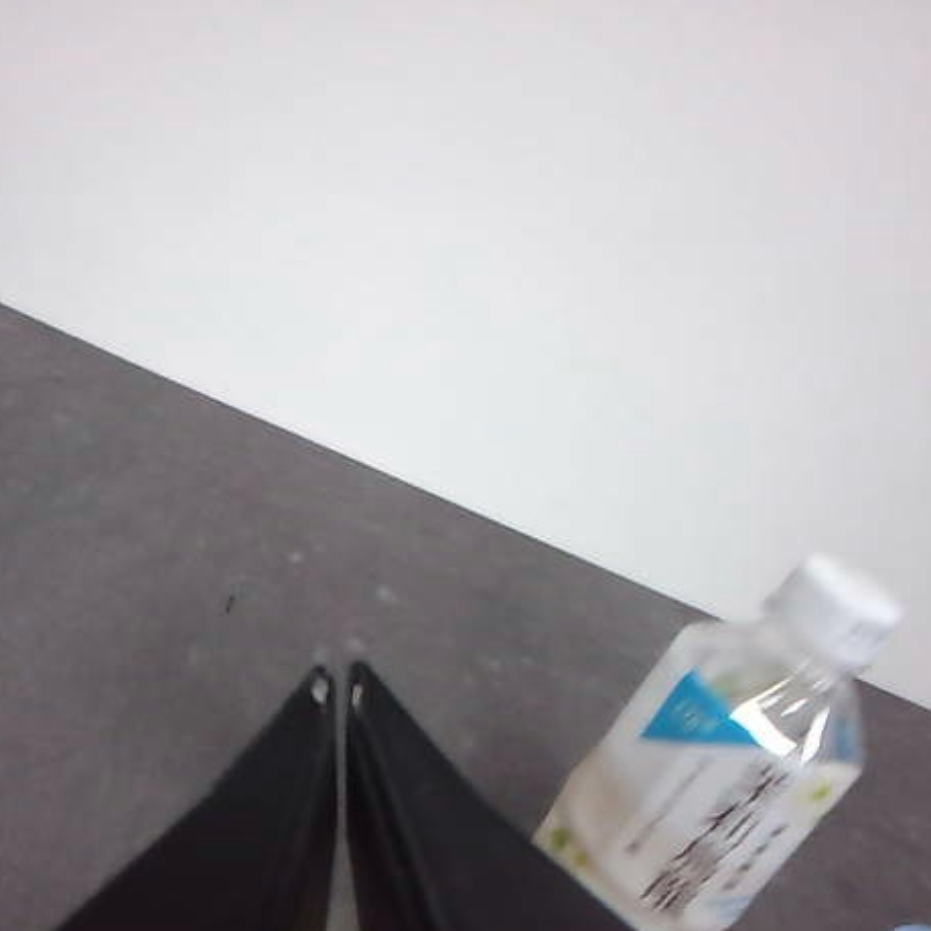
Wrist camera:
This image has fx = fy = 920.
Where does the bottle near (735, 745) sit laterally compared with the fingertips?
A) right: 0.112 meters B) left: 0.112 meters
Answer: A) right: 0.112 meters
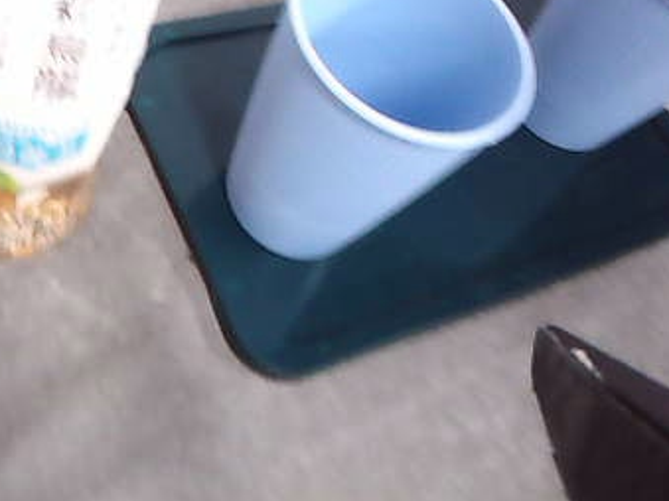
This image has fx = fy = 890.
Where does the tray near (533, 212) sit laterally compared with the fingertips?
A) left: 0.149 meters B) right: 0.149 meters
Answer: B) right: 0.149 meters
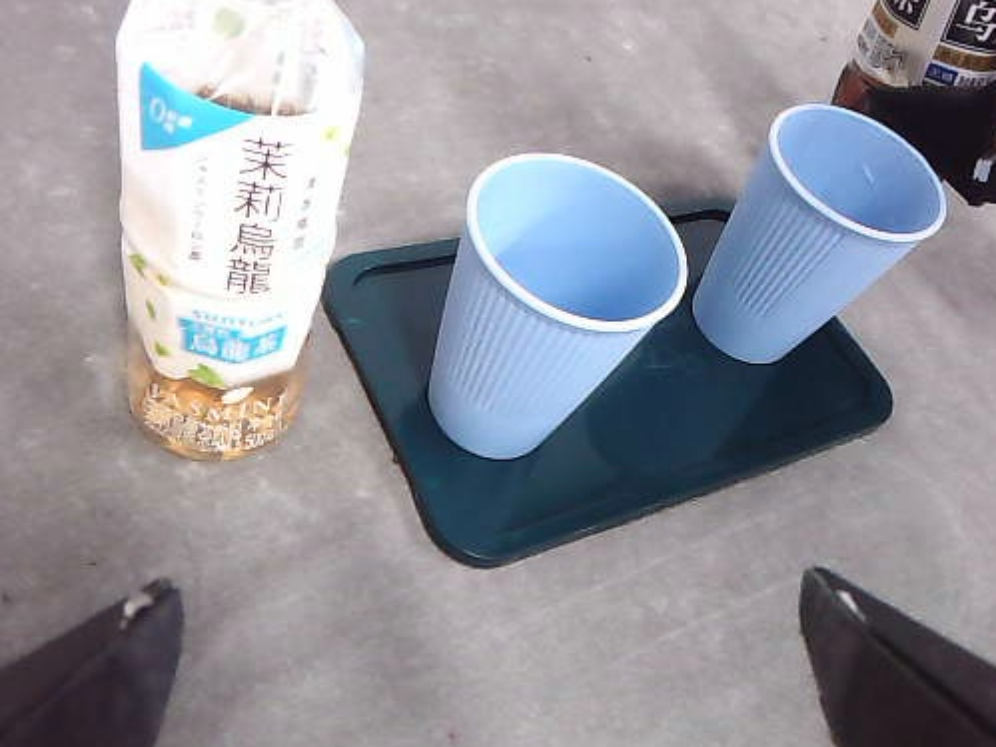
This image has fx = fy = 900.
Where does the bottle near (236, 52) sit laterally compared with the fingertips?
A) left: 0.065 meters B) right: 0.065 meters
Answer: A) left: 0.065 meters
